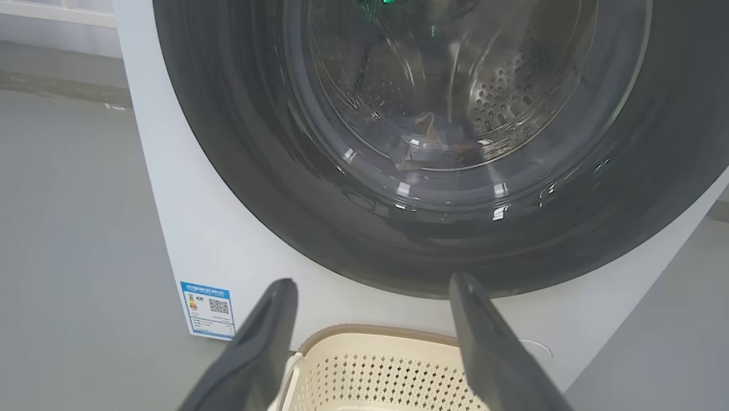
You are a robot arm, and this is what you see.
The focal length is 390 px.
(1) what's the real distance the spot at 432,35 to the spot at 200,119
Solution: ~21.3 centimeters
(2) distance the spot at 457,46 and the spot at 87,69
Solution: ~113.5 centimeters
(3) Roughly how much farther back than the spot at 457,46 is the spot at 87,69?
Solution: ~73.5 centimeters
